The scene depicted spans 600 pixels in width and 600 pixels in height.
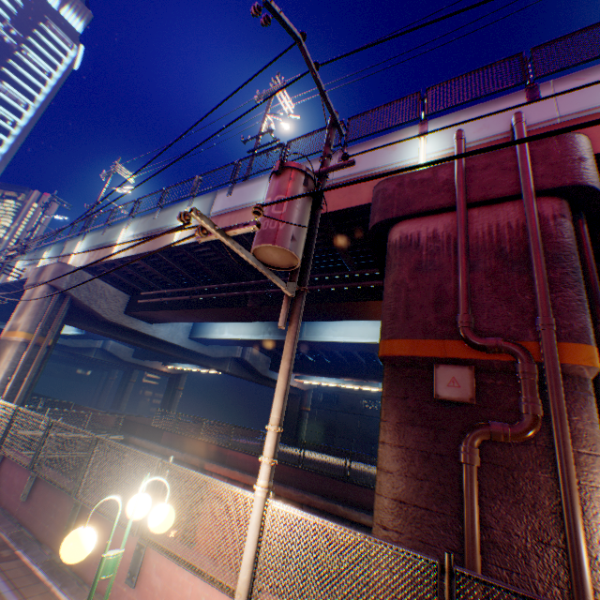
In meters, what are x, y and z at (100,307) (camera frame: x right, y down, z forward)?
(-12.25, 0.43, 18.45)

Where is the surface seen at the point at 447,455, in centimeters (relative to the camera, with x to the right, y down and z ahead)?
(234, 245, 475)

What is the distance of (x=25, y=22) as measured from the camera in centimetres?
4791

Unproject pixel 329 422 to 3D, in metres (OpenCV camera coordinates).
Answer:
(4.79, 19.83, 48.62)

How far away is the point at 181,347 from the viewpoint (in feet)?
78.1

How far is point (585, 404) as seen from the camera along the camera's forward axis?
425 centimetres

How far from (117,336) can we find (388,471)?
824 inches

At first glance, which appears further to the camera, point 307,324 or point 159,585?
point 307,324

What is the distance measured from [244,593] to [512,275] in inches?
245

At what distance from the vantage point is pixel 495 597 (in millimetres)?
3891

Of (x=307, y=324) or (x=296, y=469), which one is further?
(x=307, y=324)

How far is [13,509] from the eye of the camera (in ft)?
24.0

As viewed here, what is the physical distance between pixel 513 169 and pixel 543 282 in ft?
8.69

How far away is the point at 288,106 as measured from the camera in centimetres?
1675

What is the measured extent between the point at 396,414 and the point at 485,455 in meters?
1.39

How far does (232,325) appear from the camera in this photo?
21969mm

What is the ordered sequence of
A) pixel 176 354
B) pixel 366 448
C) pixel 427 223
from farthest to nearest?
pixel 366 448
pixel 176 354
pixel 427 223

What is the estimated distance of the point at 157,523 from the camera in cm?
336

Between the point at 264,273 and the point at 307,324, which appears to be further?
the point at 307,324

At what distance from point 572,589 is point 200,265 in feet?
46.8

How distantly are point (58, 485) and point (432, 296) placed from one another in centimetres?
889

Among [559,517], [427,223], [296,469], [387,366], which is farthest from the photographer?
[296,469]

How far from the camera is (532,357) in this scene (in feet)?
14.8
